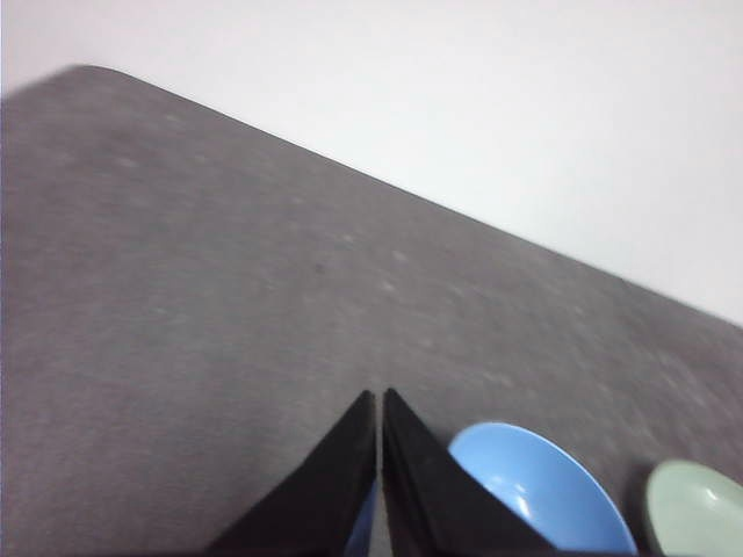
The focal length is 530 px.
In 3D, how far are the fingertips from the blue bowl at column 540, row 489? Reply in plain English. The distance from the fingertips to the blue bowl at column 540, row 489 is 30.2 cm.
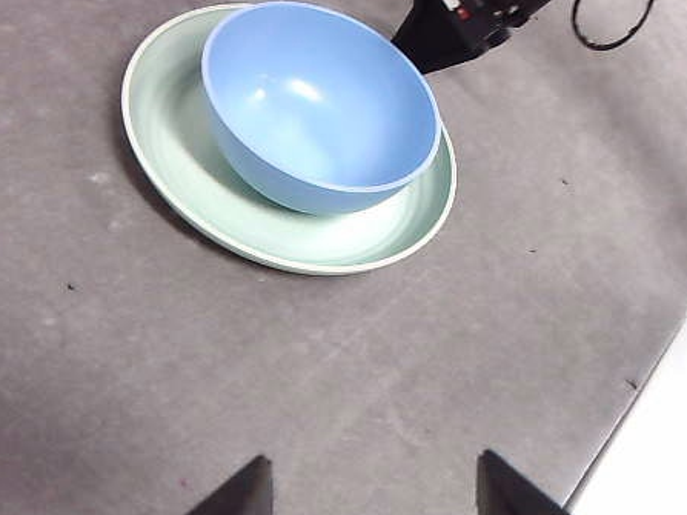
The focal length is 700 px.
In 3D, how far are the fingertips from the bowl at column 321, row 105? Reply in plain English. The distance from the fingertips to the bowl at column 321, row 105 is 36.1 cm.
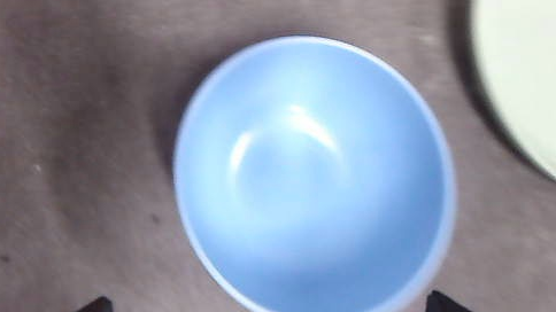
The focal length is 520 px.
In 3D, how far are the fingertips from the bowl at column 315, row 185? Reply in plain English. The distance from the fingertips to the bowl at column 315, row 185 is 17.5 cm.
